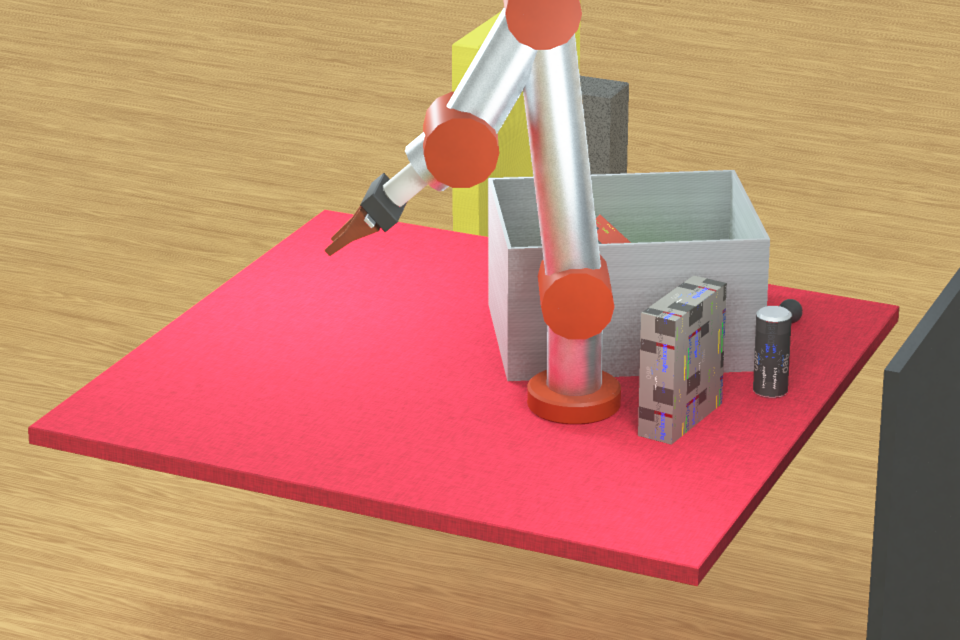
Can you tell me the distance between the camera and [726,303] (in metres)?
4.151

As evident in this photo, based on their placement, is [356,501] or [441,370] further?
[441,370]

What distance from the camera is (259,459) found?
12.878 feet

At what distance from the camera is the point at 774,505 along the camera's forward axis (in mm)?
5288

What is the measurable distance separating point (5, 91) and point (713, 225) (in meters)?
3.599

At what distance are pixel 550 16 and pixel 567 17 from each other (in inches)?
0.94

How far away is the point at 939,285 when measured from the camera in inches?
247.59

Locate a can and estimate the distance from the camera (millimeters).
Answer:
(772, 352), 4076 millimeters

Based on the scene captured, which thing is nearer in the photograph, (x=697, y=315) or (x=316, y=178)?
(x=697, y=315)

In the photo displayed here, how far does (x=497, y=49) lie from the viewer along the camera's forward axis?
3.821m

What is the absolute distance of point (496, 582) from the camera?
5.009 metres

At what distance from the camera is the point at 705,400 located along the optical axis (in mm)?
4038

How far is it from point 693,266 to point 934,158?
3.082 metres

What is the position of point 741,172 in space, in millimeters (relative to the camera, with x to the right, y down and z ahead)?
(672, -379, 6967)

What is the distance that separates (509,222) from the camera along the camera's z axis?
4.382m

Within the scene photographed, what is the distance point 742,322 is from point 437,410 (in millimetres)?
494

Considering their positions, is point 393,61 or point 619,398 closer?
point 619,398

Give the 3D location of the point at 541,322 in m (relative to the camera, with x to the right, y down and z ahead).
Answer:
(0.094, 0.004, 4.135)
